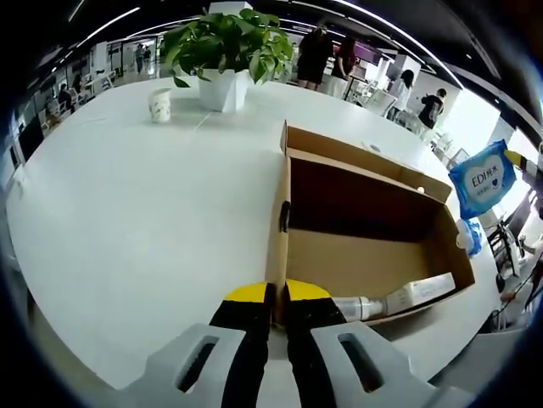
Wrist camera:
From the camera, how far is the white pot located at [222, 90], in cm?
39 cm
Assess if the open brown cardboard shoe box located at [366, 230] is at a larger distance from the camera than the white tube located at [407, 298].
yes
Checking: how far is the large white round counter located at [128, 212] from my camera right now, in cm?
19 cm
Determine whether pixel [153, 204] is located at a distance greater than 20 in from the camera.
no
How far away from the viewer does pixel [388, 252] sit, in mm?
222 mm
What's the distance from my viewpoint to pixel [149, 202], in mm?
215 mm
